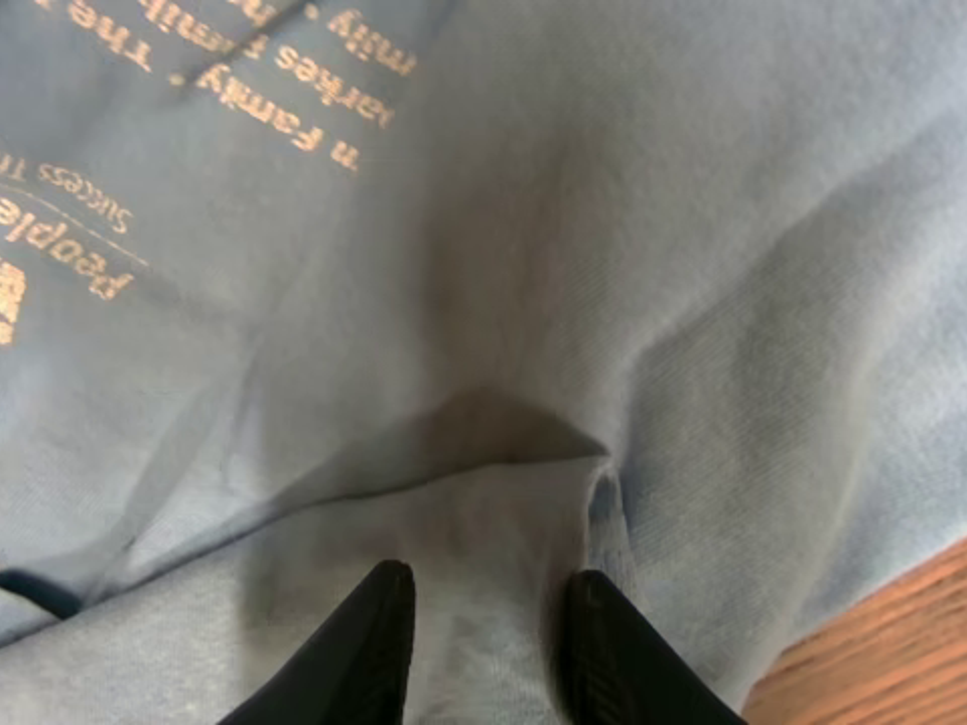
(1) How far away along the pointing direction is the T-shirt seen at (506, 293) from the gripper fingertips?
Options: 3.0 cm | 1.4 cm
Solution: 3.0 cm
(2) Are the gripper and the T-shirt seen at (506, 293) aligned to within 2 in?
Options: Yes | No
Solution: Yes
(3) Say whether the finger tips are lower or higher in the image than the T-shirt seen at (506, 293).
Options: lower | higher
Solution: lower
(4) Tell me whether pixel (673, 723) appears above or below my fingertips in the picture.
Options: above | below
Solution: below
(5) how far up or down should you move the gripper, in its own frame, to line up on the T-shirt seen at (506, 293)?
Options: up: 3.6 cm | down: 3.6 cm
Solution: up: 3.6 cm
